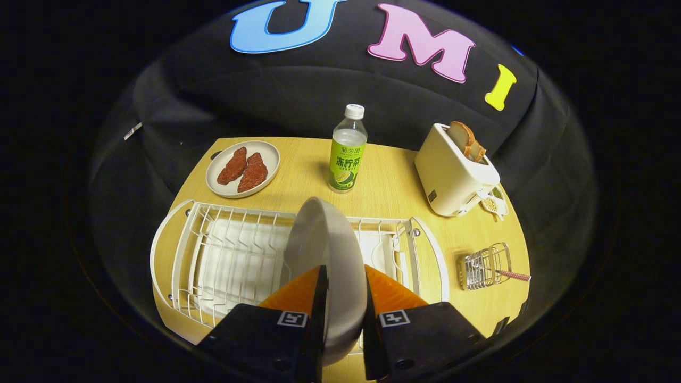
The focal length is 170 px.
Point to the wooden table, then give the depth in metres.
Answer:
(394, 192), 0.394 metres

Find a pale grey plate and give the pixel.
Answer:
(324, 250)

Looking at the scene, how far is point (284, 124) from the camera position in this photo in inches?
19.31

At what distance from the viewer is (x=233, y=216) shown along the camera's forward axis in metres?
0.29

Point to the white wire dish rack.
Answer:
(223, 256)

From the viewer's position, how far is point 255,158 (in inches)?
15.11

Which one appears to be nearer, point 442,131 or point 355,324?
point 355,324

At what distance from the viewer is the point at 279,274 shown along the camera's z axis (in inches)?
9.74

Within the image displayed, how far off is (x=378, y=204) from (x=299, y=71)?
44.9 centimetres

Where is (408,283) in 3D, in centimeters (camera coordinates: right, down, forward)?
(11.3, 17.4, 26.1)

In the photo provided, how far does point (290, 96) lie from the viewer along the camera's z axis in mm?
402

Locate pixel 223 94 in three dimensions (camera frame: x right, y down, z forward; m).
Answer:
(-0.380, -0.371, 0.340)

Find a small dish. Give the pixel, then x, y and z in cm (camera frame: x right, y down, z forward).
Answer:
(495, 205), at (45.9, 2.3, 38.8)

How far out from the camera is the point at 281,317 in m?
0.06

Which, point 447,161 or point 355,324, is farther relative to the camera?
point 447,161

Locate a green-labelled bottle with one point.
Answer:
(347,151)

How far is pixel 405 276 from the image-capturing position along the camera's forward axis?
26.6 centimetres

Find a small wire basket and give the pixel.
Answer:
(481, 266)

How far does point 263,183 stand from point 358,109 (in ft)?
0.81

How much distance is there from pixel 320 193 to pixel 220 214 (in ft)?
0.73

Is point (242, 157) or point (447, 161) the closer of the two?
point (447, 161)

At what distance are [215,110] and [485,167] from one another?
2.548 ft

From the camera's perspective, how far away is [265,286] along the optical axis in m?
0.23
